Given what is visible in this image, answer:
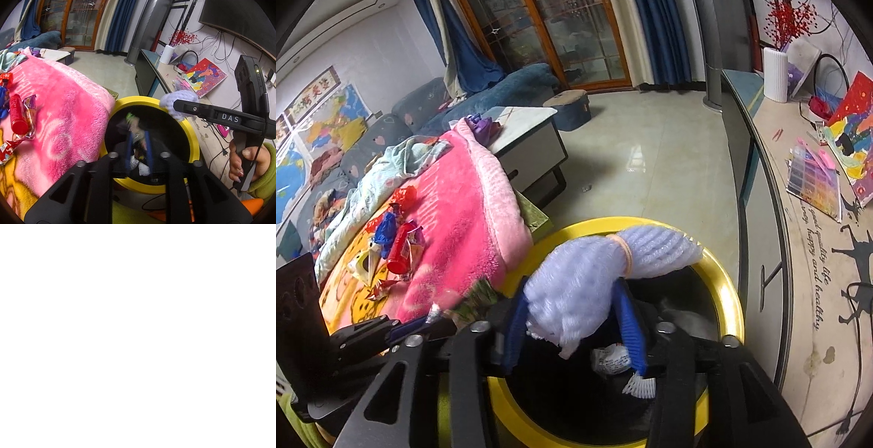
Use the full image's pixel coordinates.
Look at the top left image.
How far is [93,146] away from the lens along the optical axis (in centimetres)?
14.2

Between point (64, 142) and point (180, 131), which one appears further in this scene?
point (180, 131)

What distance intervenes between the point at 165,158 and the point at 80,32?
2567 millimetres

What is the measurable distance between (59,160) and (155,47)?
1.978 meters

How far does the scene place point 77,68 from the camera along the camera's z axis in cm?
124.7

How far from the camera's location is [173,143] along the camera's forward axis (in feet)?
1.079

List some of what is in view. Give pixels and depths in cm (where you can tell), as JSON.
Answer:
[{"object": "green sleeve", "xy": [265, 178]}, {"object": "red tube", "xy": [17, 113]}, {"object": "pink blanket", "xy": [69, 107], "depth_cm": 15.1}, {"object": "net", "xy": [179, 96]}]

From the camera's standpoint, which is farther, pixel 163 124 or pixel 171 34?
pixel 171 34

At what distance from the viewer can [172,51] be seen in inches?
34.30

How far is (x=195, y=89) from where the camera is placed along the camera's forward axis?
70.9cm

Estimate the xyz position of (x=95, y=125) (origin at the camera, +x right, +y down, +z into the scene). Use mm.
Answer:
(-67, 24, 161)

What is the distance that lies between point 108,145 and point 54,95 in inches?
6.16

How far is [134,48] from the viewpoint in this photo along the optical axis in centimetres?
155.9

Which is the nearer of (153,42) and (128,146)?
(128,146)

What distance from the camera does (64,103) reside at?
0.486 feet

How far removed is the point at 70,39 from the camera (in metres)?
1.607

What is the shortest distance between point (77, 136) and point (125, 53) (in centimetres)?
216.3

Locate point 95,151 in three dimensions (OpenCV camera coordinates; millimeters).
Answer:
(-64, 63, 144)
